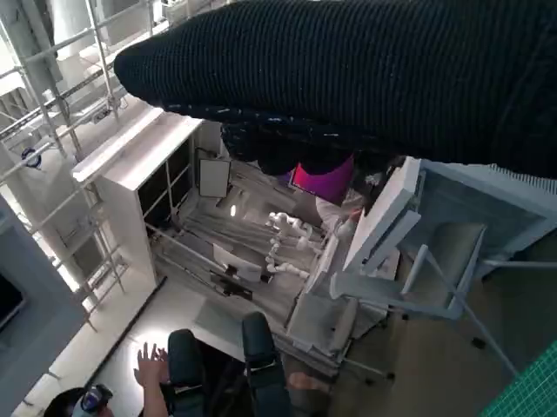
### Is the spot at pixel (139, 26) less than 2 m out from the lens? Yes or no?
no

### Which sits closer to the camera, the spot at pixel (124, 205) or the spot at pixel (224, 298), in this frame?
the spot at pixel (124, 205)

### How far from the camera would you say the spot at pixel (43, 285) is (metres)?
2.60 m

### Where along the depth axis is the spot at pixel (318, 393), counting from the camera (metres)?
3.79 m

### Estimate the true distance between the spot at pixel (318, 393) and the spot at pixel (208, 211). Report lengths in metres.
2.72 m

